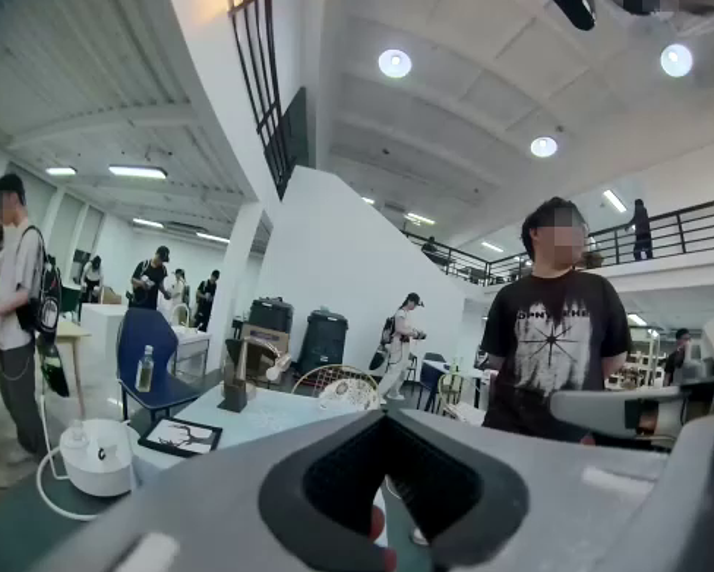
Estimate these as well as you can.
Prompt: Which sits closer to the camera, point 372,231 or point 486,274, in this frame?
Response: Point 372,231.

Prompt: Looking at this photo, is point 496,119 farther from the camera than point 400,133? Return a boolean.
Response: false

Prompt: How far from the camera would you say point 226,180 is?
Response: Around 3.02 metres.

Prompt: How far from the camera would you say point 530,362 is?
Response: I'd say 0.57 metres.

